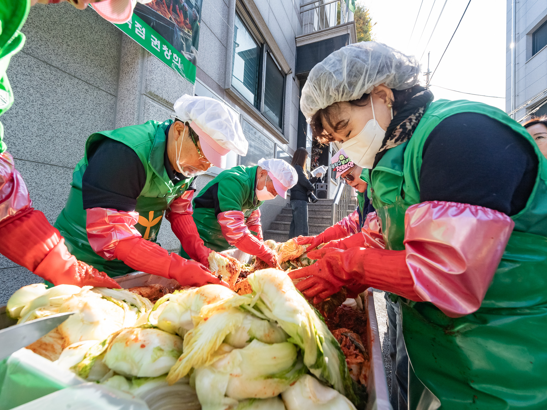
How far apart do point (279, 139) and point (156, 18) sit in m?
7.15

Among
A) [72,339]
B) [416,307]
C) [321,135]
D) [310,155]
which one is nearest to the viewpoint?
[72,339]

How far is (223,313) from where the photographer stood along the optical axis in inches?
29.7

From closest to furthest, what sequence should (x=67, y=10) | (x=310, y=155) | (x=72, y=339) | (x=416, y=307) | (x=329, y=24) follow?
(x=72, y=339)
(x=416, y=307)
(x=67, y=10)
(x=310, y=155)
(x=329, y=24)

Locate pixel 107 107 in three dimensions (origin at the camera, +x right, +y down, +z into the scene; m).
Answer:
(-2.30, -1.35, 3.58)

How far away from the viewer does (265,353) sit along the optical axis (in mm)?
685

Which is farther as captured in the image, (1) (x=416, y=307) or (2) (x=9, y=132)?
(2) (x=9, y=132)

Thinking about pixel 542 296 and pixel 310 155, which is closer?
pixel 542 296

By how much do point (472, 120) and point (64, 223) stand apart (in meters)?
2.61

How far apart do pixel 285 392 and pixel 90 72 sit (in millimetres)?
4154

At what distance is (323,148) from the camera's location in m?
15.1

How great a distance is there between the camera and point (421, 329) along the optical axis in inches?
46.0

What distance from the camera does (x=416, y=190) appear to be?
3.70 ft

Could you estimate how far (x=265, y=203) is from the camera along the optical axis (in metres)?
8.76

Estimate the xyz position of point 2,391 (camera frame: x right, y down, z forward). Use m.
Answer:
(-0.69, 0.48, 0.65)

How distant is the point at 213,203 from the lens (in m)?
3.43

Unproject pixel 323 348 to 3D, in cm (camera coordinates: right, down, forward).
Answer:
(15, 42, 78)

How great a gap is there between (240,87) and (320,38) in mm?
6418

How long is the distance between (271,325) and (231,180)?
2.72 meters

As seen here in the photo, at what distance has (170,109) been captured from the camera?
4.24m

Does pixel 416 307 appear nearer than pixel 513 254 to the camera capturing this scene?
No

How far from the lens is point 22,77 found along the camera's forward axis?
2.61 metres

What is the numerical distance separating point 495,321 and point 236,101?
22.9 ft
